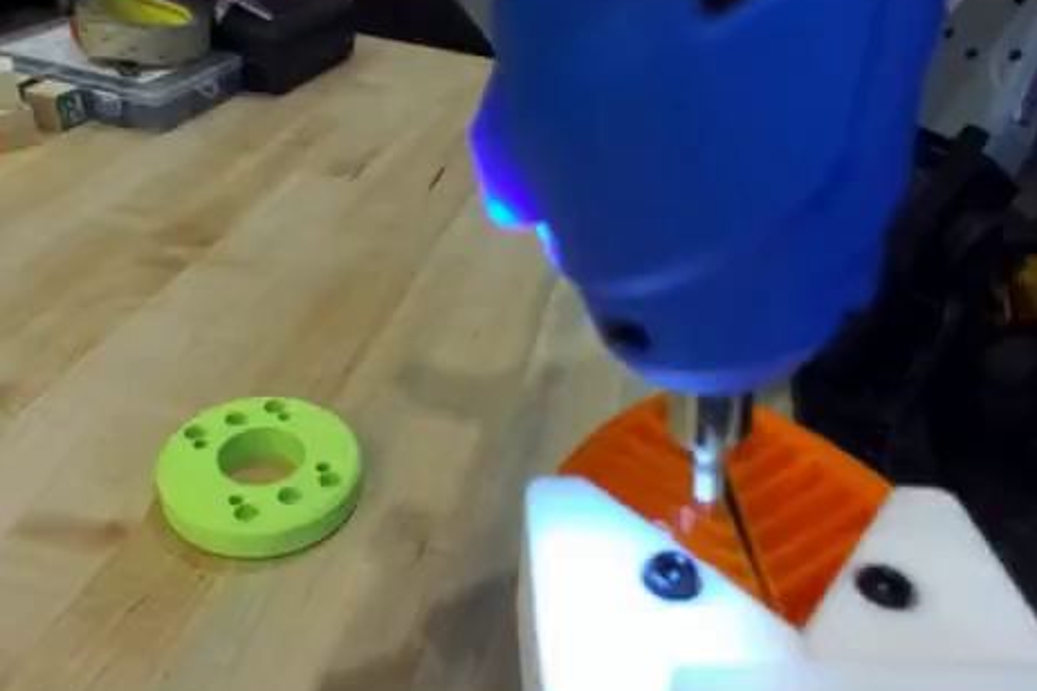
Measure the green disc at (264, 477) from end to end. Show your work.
Real span: about 8.4 cm
Opposite edges: (158, 477), (358, 477)
Span in the image = 358 - 158 = 200 px
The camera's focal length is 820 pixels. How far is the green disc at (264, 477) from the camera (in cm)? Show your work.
Depth = focal length * real span / span in the image = 820 * 8.4 / 200 = 34.4 cm
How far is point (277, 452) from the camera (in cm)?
38.3
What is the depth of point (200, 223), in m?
0.565
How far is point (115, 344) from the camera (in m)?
0.448
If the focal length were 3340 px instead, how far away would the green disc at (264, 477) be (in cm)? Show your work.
Depth = focal length * real span / span in the image = 3340 * 8.4 / 200 = 140.3 cm
